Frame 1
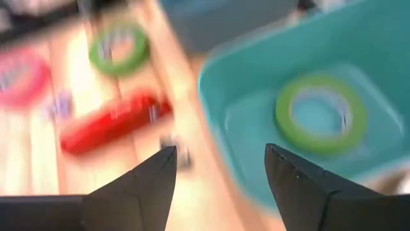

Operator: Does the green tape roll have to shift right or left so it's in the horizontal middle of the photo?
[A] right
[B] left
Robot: [B] left
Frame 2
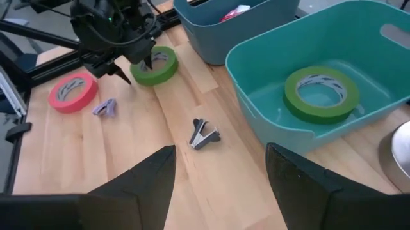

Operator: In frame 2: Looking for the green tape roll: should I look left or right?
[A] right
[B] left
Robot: [A] right
